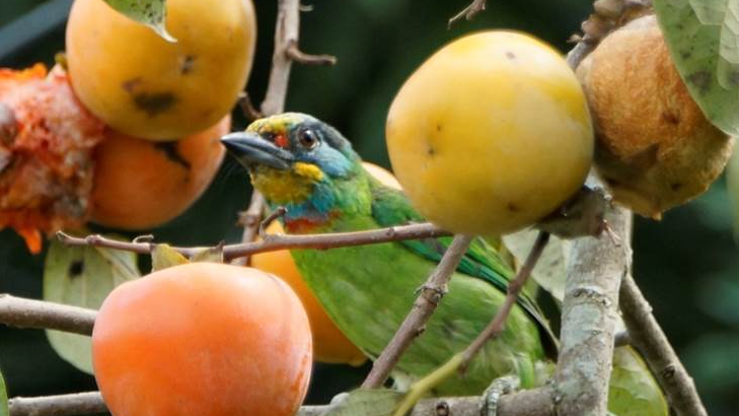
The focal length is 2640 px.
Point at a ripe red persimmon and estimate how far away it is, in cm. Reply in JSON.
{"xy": [203, 360], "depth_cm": 81.8}
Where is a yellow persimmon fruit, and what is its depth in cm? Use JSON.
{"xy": [490, 133], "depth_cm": 77.3}
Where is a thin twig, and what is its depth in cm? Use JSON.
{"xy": [264, 240], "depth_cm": 91.3}
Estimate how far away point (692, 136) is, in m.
0.79
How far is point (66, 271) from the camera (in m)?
1.16
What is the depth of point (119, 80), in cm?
106.6
